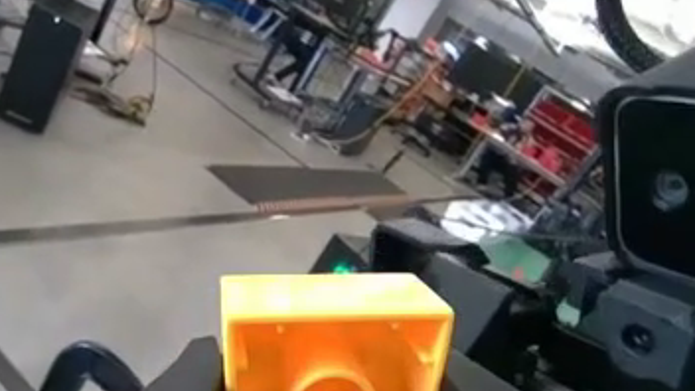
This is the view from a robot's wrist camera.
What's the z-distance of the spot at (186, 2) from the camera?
543.9 centimetres

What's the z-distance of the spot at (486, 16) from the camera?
509.4 centimetres

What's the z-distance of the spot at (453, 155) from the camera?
537.1 centimetres

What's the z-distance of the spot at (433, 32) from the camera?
519.5 centimetres

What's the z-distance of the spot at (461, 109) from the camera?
523.9 centimetres

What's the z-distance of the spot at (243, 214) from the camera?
369.4 centimetres

